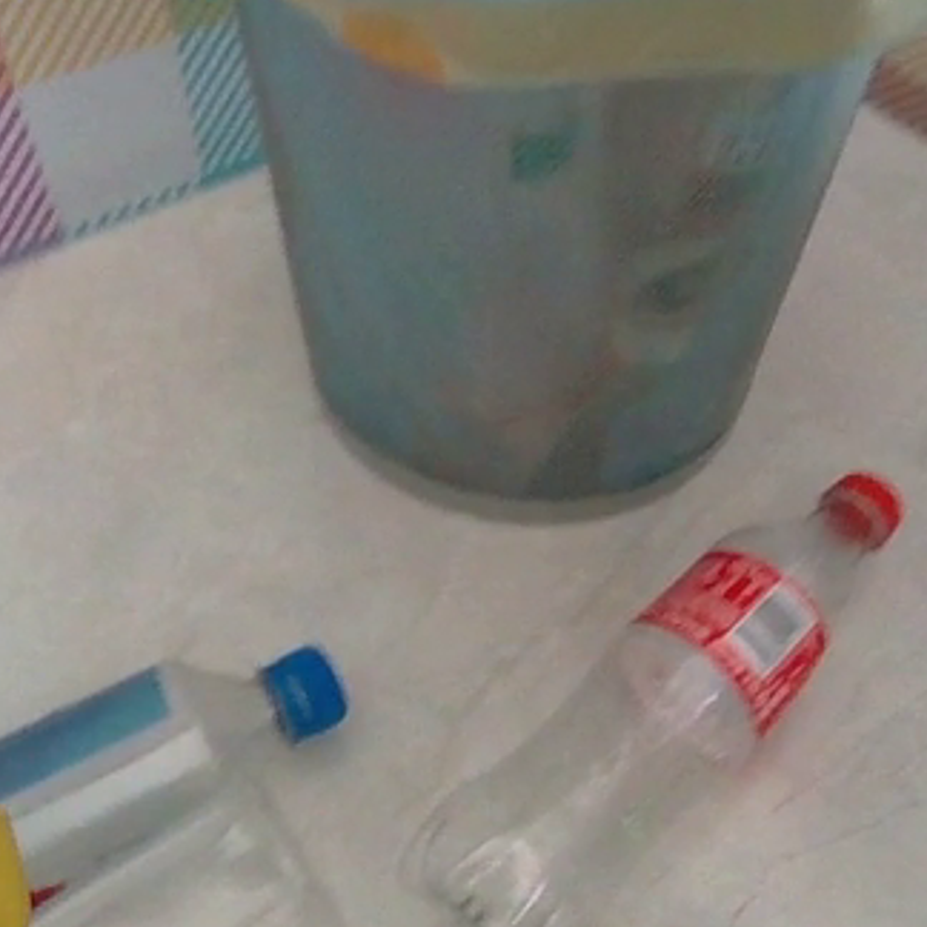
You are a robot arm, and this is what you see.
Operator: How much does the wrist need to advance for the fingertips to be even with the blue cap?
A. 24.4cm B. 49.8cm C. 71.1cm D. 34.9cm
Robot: A.
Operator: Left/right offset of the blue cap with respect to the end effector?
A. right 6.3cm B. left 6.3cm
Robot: B.
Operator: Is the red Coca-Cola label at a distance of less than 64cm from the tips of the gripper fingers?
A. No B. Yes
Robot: B.
